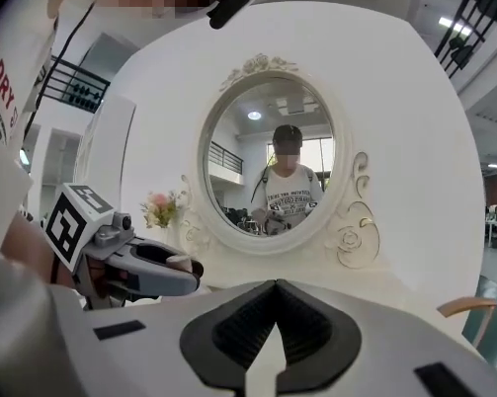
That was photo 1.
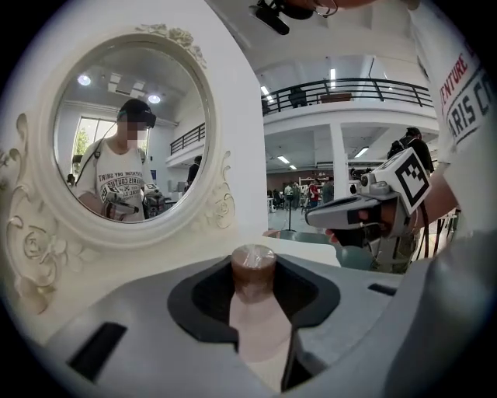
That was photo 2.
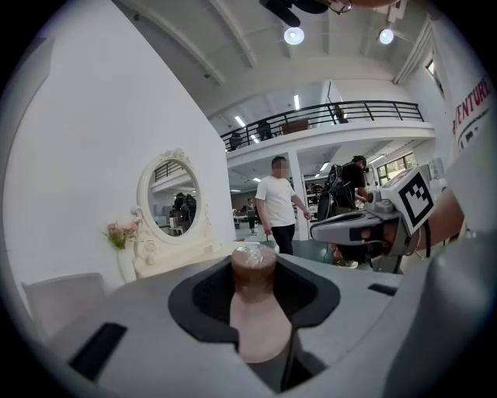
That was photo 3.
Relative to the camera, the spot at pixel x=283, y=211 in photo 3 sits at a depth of 146 centimetres.
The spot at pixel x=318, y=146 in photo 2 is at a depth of 363 centimetres.
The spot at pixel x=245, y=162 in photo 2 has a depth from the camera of 62 centimetres.
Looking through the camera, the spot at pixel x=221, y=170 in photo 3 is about 148 centimetres away.
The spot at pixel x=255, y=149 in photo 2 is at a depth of 75 centimetres.
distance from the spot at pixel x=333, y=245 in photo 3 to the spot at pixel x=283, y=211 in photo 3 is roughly 132 centimetres
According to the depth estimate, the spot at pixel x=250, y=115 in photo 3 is 452 centimetres from the camera.
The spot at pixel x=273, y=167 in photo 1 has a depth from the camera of 48 centimetres.
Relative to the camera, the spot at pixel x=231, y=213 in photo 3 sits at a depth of 158 centimetres.
